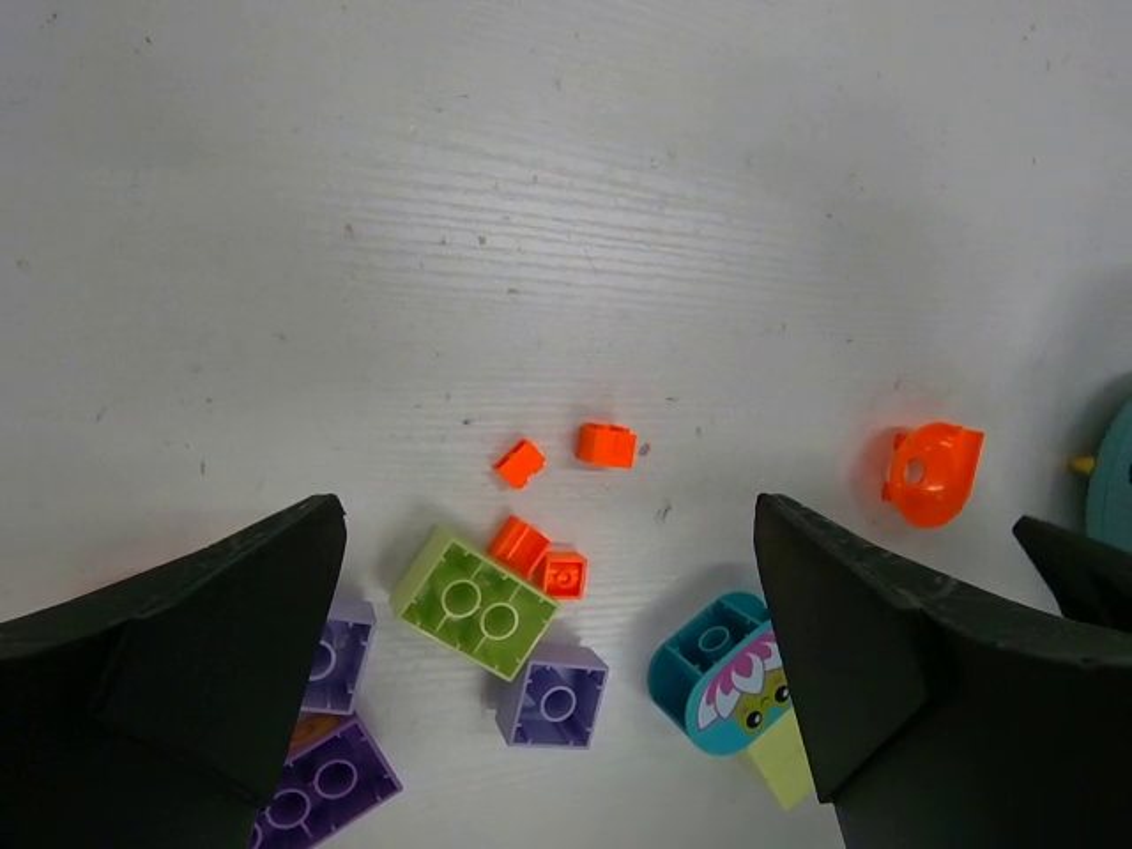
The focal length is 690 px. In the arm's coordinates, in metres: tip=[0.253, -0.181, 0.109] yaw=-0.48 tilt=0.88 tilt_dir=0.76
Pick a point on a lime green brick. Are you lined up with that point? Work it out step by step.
Lime green brick: at (473, 605)
Spot straight below the gripper: (452, 461)
Gap right in the picture ≈ 0.003 m
Gap up in the picture ≈ -0.046 m
Picture right, in the arm's axes = (cos(yaw), sin(yaw)) = (cos(-0.48), sin(-0.48)) = (0.887, -0.462)
Picture up, in the arm's axes = (-sin(yaw), cos(yaw)) = (0.462, 0.887)
Move = gap right * picture right + gap up * picture up = 0.003 * (0.887, -0.462) + (-0.046) * (0.462, 0.887) = (-0.019, -0.042) m
New position = tip + move = (0.253, -0.181) + (-0.019, -0.042) = (0.234, -0.223) m
Length of the move = sqrt((-0.019)^2 + (-0.042)^2) = 0.046 m
Lined up (within 0.02 m)? 0.046 >= 0.02, so no
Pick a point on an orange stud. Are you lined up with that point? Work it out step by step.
Orange stud: at (929, 485)
Spot straight below the gripper: (452, 461)
Gap right in the picture ≈ 0.206 m
Gap up in the picture ≈ -0.019 m
Picture right, in the arm's axes = (cos(yaw), sin(yaw)) = (cos(-0.48), sin(-0.48)) = (0.887, -0.462)
Picture up, in the arm's axes = (-sin(yaw), cos(yaw)) = (0.462, 0.887)
Move = gap right * picture right + gap up * picture up = 0.206 * (0.887, -0.462) + (-0.019) * (0.462, 0.887) = (0.174, -0.112) m
New position = tip + move = (0.253, -0.181) + (0.174, -0.112) = (0.427, -0.293) m
Length of the move = sqrt(0.174^2 + (-0.112)^2) = 0.207 m
Lined up (within 0.02 m)? 0.207 >= 0.02, so no
